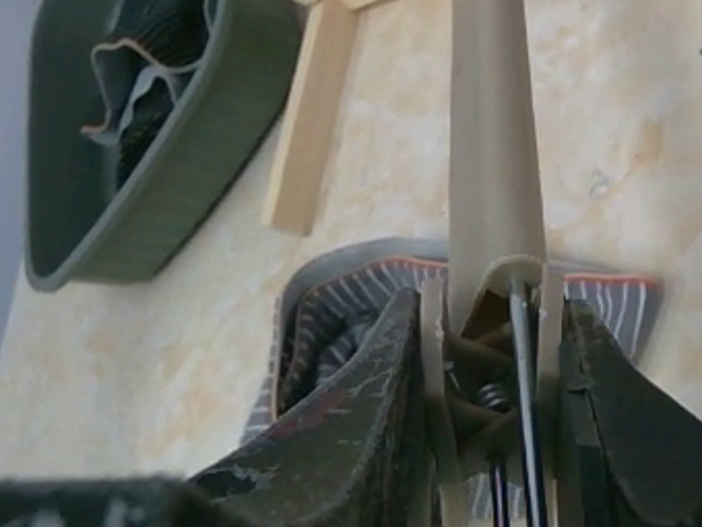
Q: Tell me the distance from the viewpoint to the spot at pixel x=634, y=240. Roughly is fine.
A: Depth: 30 centimeters.
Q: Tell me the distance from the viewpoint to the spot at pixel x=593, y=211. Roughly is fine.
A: Depth: 32 centimeters.
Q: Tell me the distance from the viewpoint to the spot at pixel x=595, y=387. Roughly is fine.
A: Depth: 10 centimeters.
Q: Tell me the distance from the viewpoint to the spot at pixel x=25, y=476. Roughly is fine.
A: Depth: 72 centimeters.
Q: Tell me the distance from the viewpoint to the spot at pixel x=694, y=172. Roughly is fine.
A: Depth: 29 centimeters.
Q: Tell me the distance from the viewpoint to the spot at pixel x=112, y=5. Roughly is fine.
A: Depth: 80 centimeters.
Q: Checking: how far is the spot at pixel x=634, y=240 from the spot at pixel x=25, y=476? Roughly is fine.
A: I'd say 55 centimeters.
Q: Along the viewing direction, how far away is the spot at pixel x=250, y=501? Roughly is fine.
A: I'd estimate 7 centimeters.
